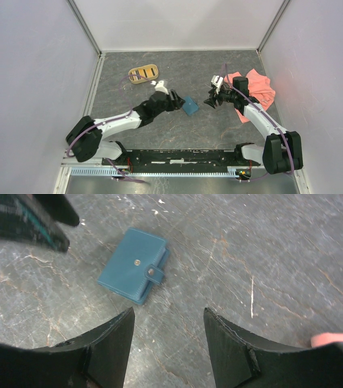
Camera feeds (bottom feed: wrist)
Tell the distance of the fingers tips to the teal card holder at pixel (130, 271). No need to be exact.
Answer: 129 mm.
